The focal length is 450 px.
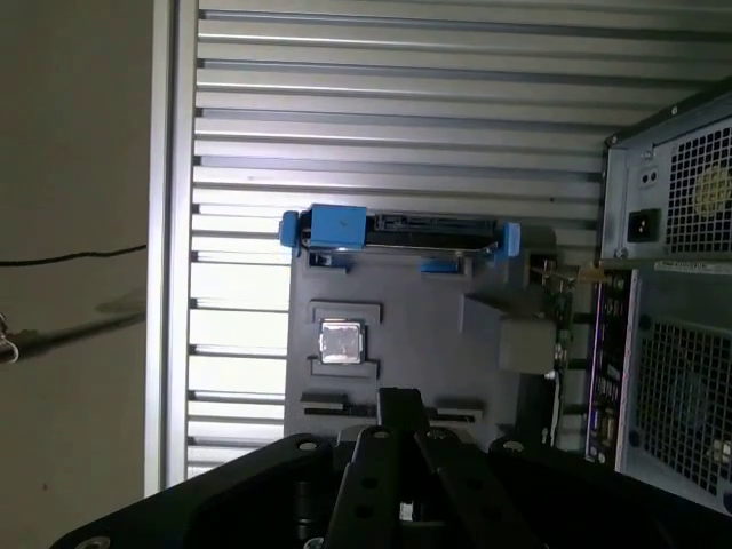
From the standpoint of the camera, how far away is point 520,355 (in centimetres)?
23.6

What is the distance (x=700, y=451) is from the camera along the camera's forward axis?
25.2 centimetres

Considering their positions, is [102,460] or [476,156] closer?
[476,156]

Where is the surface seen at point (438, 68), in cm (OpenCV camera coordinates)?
(5.9, -17.4, 36.9)

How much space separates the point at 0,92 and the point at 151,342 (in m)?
1.21

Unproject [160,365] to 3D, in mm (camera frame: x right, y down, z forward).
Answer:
(-173, 72, 378)

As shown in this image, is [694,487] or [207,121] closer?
[694,487]

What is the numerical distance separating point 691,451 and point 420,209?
0.24m

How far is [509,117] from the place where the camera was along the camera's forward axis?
1.219 feet

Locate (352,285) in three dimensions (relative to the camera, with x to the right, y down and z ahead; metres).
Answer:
(-0.011, 0.004, 0.368)

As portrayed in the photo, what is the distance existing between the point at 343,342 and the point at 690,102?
0.28 metres

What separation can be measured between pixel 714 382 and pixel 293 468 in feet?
0.84

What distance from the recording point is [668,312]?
28.5 cm

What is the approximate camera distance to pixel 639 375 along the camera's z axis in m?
0.31

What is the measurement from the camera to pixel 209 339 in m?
0.38

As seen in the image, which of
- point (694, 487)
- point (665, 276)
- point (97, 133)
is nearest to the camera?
point (694, 487)

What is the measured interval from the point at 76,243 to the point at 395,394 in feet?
4.14

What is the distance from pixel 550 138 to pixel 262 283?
268mm

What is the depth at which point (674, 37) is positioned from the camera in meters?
0.37

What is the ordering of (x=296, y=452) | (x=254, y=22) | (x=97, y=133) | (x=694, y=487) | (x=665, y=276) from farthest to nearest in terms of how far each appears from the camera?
(x=97, y=133) > (x=254, y=22) > (x=665, y=276) > (x=694, y=487) > (x=296, y=452)

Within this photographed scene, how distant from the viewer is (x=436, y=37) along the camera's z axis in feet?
1.21

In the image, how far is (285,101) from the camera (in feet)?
1.22

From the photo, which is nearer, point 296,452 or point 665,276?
point 296,452
